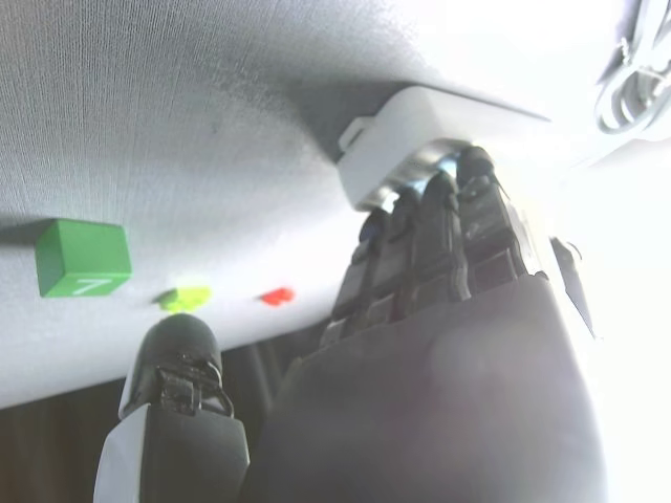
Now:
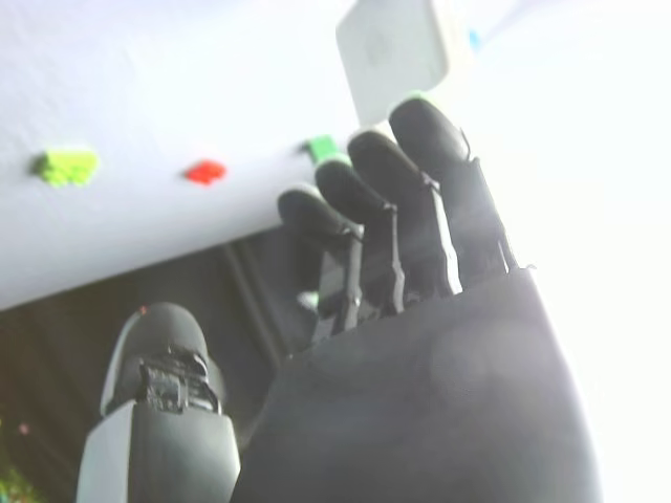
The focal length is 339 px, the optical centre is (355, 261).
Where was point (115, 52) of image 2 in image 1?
[275, 229]
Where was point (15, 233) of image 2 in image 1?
[103, 343]
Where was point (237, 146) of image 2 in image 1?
[312, 277]
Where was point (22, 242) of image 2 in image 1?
[102, 350]
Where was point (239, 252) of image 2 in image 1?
[262, 354]
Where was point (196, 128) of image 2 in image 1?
[292, 268]
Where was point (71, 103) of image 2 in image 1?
[222, 258]
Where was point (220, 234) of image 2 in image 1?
[253, 337]
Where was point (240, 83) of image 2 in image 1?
[341, 240]
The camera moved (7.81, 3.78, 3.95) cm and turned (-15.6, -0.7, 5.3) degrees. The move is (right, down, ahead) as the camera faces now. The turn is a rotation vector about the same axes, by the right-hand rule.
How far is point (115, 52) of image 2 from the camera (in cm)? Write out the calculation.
Same point in image 1: (275, 229)
Lens distortion: small
With the camera's turn undone = (275, 229) rotated by (15.6, 0.7, -5.3) degrees = (267, 139)
Shift in x = 267 - 115 = 152 px
Pixels from centre = 267 - 355 = -88 px
Depth = (focal length * move right - pixels from centre * move ahead) / shift = (339 * 7.81 - (-88) * 3.95) / 152 = (2647.59 - (-347.6)) / 152 = 2995.19 / 152 = 19.7 cm
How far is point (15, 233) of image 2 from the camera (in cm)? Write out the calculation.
Same point in image 1: (103, 343)
Lens distortion: too large to triangulate
Depth ≈ 31.2 cm
